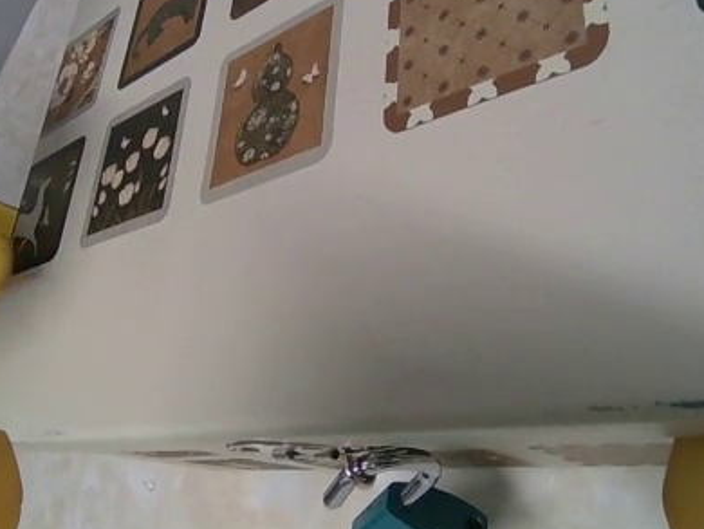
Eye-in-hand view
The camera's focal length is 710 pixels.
Q1. Fingertips to the padlock at <417, 526>: how far? Round it.
A1. around 0.07 metres

